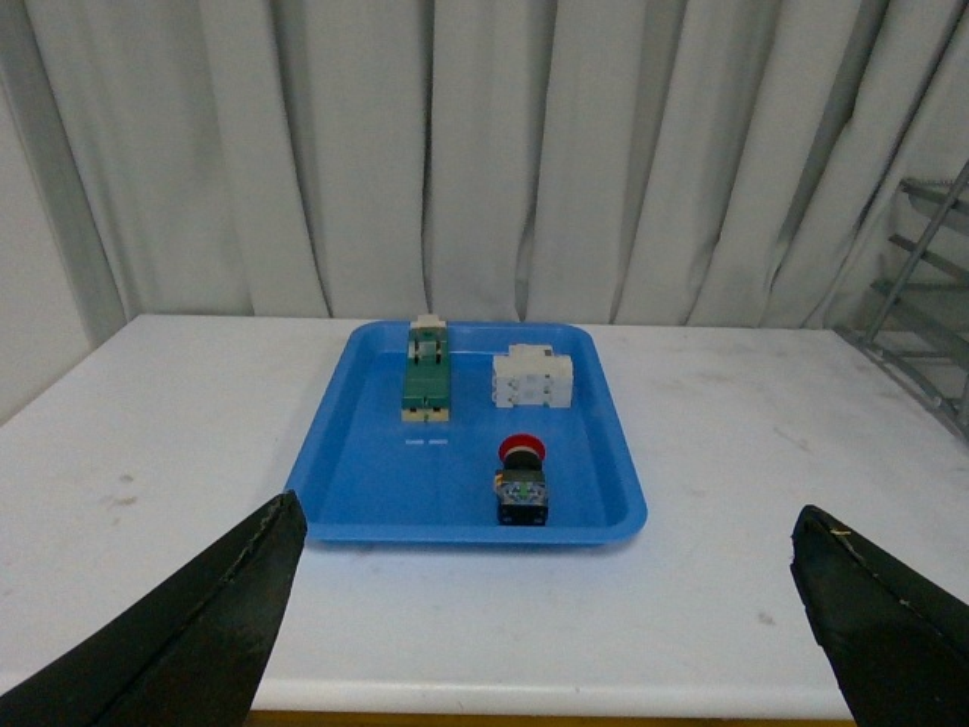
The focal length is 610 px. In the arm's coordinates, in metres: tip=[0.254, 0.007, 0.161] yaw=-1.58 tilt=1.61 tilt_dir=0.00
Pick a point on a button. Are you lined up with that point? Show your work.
Button: at (521, 482)
Where the gripper would land if lowered vertically: below the image
Gap right in the image ≈ 0.023 m
Gap up in the image ≈ 0.279 m
Image right, in the arm's axes = (cos(yaw), sin(yaw)) = (cos(-1.58), sin(-1.58)) = (-0.009, -1.000)
Image up, in the arm's axes = (-sin(yaw), cos(yaw)) = (1.000, -0.009)
Move = gap right * image right + gap up * image up = 0.023 * (-0.009, -1.000) + 0.279 * (1.000, -0.009) = (0.279, -0.026) m
New position = tip + move = (0.254, 0.007) + (0.279, -0.026) = (0.533, -0.019) m
Distance to move = sqrt(0.279^2 + (-0.026)^2) = 0.280 m
Lined up (within 0.02 m)? 0.280 >= 0.02, so no
